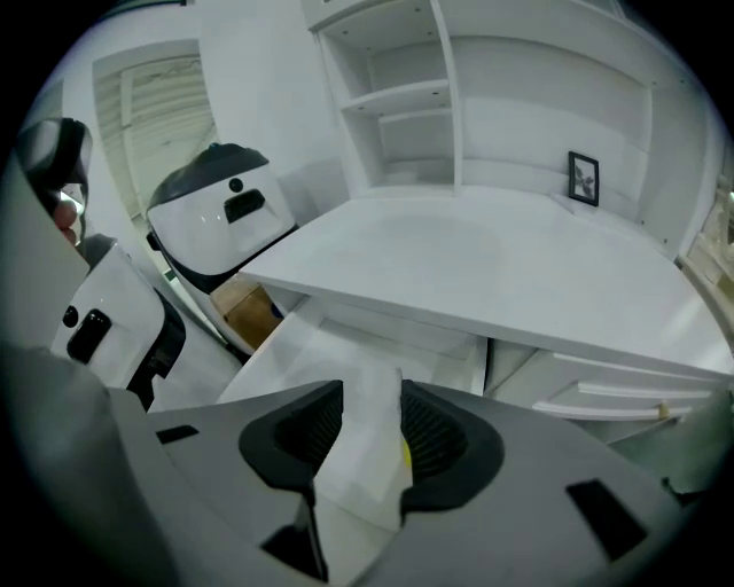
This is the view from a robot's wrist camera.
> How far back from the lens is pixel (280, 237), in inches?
Looks like 27.2 inches.
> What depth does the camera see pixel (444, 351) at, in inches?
Around 10.9 inches.
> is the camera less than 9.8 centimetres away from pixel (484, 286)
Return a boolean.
false
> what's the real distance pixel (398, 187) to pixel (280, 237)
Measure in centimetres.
53.1 centimetres or so.
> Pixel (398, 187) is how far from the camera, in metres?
I'd estimate 0.475 metres.
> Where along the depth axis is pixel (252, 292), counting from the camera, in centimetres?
I'd estimate 36.9 centimetres.
